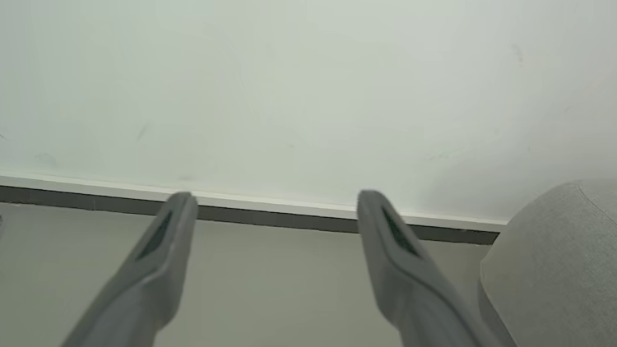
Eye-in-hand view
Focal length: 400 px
Kindly provide the distance between the point at x=205, y=36 and the point at x=551, y=307.
A) 92.4 centimetres B) 44.6 centimetres C) 133.0 centimetres D) 64.2 centimetres
D)
The point at x=551, y=307 further away than the point at x=347, y=173?
A) Yes B) No
B)
Estimate the distance from the camera to the point at x=114, y=125.
A) 144.4 centimetres B) 69.3 centimetres C) 300.8 centimetres D) 33.3 centimetres
B)
Which is nearer in depth, the point at x=205, y=36 or the point at x=568, y=91?
A) the point at x=568, y=91 B) the point at x=205, y=36
B)
